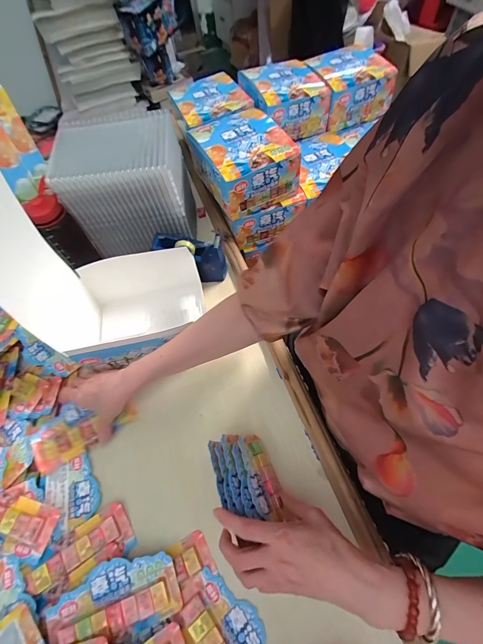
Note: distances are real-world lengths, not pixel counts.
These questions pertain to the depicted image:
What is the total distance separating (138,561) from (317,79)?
947 millimetres

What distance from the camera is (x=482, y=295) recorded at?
0.557ft

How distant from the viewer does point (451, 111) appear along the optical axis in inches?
6.36

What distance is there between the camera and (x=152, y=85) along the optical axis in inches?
64.17

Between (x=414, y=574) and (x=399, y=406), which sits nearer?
(x=399, y=406)

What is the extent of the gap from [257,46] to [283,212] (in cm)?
210.9

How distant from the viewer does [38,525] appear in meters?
0.39

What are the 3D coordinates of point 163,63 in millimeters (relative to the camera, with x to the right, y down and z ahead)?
(-396, -1308, 1529)

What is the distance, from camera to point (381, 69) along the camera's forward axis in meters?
0.65

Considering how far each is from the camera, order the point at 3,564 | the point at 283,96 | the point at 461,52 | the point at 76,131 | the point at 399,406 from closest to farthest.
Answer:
the point at 461,52
the point at 399,406
the point at 3,564
the point at 76,131
the point at 283,96

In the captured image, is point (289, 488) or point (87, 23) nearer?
point (289, 488)

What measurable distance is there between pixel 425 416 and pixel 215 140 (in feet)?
1.85

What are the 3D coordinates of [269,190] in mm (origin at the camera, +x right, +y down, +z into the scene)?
(52, -248, 572)

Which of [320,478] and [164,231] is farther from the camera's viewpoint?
[164,231]

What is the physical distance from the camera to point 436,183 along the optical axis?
18.9 cm

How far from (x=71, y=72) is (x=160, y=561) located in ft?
7.07

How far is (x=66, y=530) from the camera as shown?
40.2 cm

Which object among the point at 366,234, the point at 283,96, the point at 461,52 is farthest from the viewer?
the point at 283,96

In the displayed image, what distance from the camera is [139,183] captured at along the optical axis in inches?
19.25

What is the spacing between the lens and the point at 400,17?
5.384ft

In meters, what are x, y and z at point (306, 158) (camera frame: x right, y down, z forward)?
(0.142, -0.355, 0.657)

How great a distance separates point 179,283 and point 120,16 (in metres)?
1.61

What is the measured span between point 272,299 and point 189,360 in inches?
5.80
